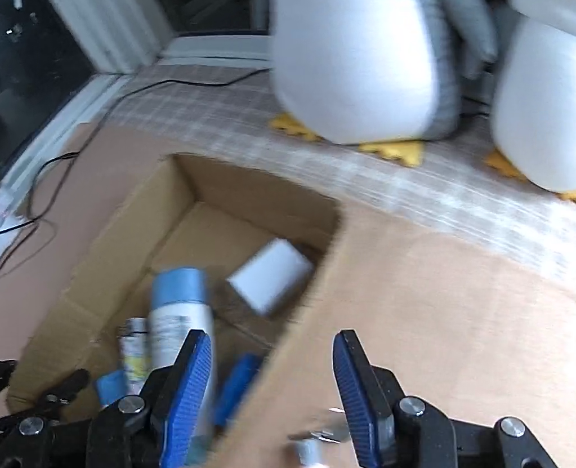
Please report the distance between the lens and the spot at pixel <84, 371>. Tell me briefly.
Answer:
In this image, the depth of the spot at pixel <84, 371> is roughly 0.235 meters.
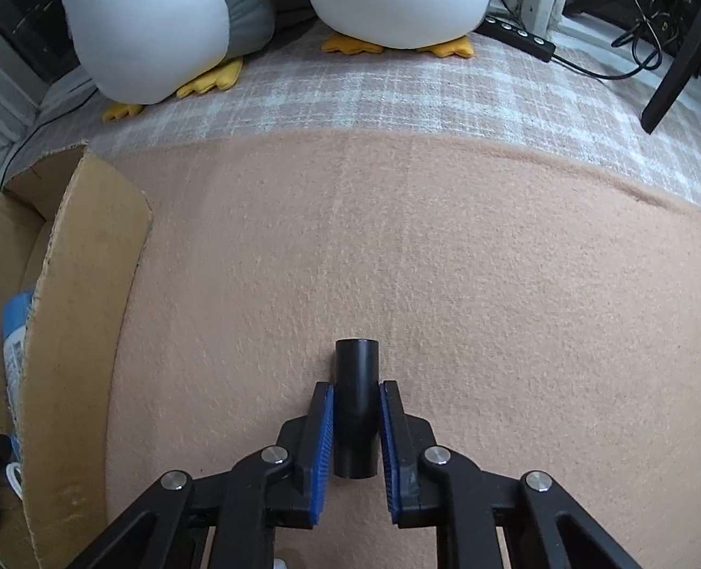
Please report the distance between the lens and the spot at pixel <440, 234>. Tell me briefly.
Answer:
In this image, the depth of the spot at pixel <440, 234> is roughly 0.141 meters.
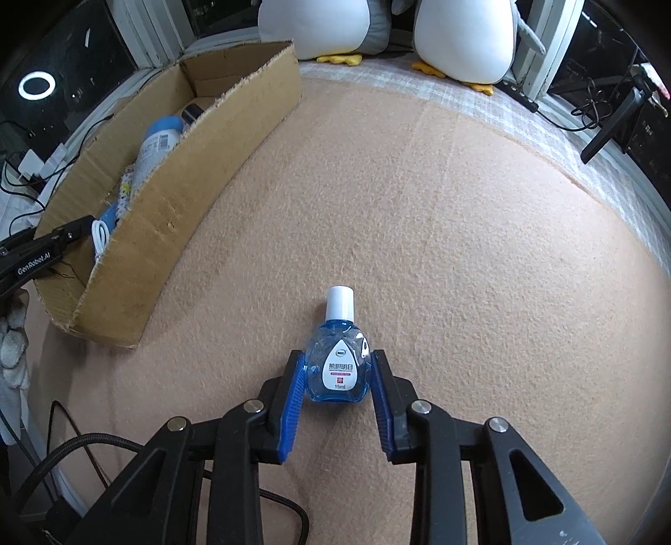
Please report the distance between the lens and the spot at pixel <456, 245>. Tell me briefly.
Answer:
In this image, the depth of the spot at pixel <456, 245> is roughly 0.146 meters.
